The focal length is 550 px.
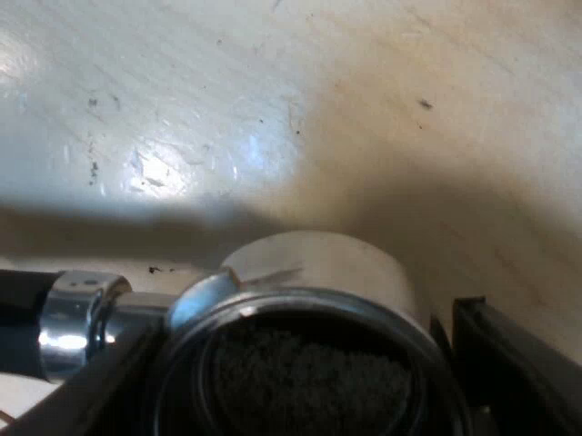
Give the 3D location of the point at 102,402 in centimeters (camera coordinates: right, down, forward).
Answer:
(-2.9, 2.5, 8.1)

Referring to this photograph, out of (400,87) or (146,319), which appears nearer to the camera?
(146,319)

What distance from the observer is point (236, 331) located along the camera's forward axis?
0.368 ft

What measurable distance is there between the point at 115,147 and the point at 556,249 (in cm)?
14.7

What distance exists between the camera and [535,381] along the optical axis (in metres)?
0.081

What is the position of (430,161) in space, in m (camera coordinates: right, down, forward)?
(0.042, -0.021, 0.177)

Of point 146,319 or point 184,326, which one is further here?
point 146,319

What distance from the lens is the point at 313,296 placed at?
0.089 meters

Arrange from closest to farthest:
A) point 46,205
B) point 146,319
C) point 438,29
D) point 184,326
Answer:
point 184,326 < point 146,319 < point 438,29 < point 46,205

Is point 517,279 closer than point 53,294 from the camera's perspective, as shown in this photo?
No

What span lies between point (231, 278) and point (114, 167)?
104 millimetres

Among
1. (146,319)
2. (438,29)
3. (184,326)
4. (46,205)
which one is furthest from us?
(46,205)

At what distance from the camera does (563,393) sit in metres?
0.075

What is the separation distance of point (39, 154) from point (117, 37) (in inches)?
1.86

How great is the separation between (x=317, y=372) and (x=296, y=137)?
0.285ft

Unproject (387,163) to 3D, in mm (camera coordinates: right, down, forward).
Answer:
(28, -21, 178)

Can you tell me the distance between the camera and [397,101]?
17.4 centimetres

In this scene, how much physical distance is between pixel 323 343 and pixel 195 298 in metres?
0.030

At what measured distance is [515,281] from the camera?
0.604ft

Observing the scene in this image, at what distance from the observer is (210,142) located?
181 mm

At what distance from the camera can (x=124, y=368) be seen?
0.090m

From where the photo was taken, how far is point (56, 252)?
19.4 cm
